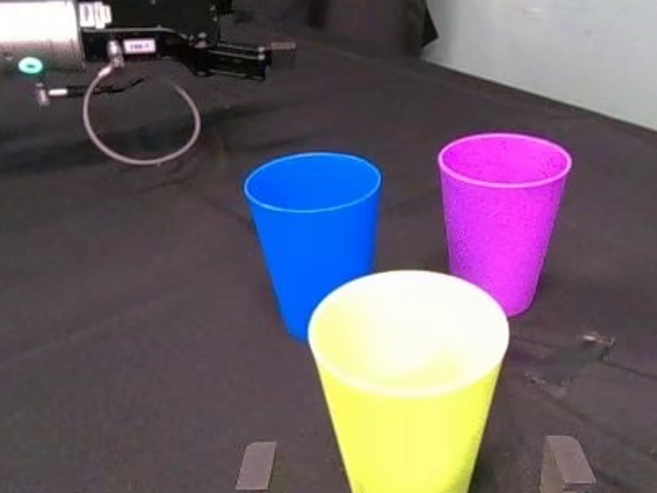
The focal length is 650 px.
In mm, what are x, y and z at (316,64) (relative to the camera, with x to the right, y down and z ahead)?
(-13, -211, 768)

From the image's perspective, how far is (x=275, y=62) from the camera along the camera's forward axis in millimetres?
489

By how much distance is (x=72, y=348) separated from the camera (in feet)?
1.115

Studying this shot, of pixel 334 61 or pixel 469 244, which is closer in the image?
pixel 469 244

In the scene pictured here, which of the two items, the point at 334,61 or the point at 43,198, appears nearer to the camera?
the point at 43,198

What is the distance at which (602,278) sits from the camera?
14.11 inches

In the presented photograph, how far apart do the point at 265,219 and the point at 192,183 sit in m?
0.234

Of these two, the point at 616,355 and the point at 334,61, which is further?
the point at 334,61

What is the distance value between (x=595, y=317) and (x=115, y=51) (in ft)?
1.197

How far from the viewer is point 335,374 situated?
0.184m

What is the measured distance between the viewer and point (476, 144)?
0.340m

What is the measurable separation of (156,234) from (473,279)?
0.222 metres

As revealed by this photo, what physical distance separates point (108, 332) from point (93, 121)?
0.346m

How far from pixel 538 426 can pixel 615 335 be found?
0.261 feet

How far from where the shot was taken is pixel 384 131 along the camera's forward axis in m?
0.574

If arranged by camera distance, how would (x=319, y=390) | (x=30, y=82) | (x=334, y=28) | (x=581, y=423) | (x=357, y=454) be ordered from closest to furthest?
(x=357, y=454), (x=581, y=423), (x=319, y=390), (x=30, y=82), (x=334, y=28)

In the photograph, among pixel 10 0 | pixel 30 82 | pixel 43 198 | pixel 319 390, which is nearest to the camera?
pixel 319 390

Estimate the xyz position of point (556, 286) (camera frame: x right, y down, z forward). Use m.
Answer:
(0.129, 0.023, 0.355)

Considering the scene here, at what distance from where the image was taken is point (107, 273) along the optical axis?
40.2 centimetres

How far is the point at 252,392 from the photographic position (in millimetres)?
301

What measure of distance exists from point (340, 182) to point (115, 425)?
0.158 meters

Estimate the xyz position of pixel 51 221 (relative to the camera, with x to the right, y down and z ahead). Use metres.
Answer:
(-0.194, -0.017, 0.466)

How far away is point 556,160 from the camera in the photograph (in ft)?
1.044
